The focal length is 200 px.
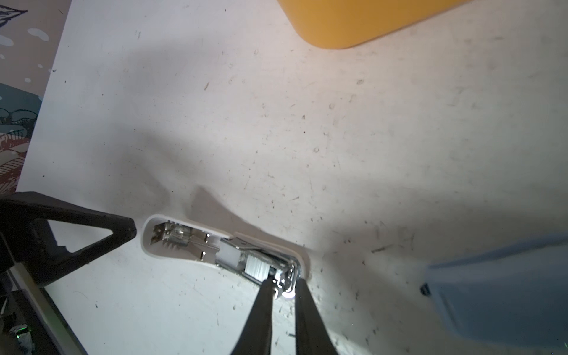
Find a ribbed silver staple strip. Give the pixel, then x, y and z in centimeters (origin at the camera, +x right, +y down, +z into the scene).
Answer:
[256,265], at (-1.6, 5.3, 12.4)

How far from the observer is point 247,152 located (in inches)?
6.14

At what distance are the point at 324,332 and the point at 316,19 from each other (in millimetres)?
130

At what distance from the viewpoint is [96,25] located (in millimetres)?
316

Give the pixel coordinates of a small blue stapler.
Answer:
(492,282)

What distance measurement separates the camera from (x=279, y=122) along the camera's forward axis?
0.15 m

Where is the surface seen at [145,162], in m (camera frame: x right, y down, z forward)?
(-0.146, -0.012, 0.212)

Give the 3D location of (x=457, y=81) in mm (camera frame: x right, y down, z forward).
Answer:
(92, -46, 105)

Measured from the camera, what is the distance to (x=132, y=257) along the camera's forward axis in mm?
202

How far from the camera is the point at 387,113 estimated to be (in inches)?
4.61

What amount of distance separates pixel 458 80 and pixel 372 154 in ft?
0.18

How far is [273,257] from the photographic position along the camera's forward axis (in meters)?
0.12

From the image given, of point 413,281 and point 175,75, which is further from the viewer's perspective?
point 175,75

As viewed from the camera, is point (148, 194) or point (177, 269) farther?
point (148, 194)

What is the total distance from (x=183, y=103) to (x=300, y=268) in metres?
0.18

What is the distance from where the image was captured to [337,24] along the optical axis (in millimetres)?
106

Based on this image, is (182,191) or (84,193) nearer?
(182,191)

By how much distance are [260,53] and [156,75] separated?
14.0 cm

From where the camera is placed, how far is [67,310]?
242 mm
